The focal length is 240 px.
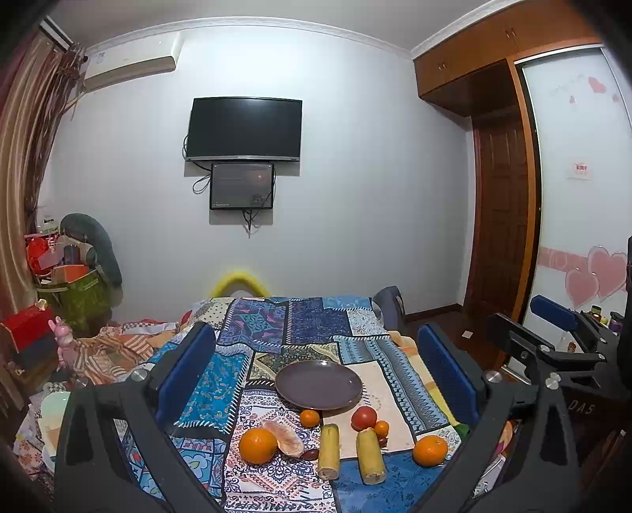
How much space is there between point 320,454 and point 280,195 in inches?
56.97

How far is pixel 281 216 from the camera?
5.106ft

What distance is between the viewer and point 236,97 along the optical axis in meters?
1.257

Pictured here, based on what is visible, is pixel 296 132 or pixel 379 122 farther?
pixel 379 122

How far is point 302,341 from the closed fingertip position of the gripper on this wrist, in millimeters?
613

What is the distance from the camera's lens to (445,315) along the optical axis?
2.134 meters

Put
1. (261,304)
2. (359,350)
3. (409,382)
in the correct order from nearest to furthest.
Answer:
1. (409,382)
2. (359,350)
3. (261,304)

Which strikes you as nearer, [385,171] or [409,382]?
[409,382]

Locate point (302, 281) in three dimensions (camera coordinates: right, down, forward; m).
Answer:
(-0.097, 0.189, 1.676)

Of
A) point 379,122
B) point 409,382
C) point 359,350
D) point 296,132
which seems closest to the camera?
point 409,382

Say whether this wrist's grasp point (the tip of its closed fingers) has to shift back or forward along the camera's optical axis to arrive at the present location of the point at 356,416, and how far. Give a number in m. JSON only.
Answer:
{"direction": "forward", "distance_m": 0.238}

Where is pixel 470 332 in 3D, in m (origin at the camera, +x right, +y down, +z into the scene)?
(1.371, 0.697, 1.770)

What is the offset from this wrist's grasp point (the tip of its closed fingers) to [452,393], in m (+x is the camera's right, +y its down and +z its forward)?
(0.052, 0.018, -0.060)

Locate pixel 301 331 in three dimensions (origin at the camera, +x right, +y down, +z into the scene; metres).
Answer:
(-0.047, 0.247, 0.747)

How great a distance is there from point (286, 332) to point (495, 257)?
197.9 centimetres

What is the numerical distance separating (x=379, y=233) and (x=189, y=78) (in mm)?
1820

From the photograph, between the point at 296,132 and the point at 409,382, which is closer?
the point at 409,382

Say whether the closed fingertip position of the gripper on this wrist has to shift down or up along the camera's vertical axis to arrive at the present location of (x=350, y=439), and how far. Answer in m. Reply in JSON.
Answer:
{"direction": "down", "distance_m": 0.296}

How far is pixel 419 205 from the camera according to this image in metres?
1.846

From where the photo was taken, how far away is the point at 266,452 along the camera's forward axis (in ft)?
0.888

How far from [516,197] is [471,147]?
727mm

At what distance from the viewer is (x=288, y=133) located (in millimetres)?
1403

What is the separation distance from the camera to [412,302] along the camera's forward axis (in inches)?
79.37

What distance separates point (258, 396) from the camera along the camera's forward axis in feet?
1.429

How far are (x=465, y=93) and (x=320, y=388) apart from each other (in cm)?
220.2

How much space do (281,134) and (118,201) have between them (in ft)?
3.931

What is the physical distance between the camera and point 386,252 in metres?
1.830
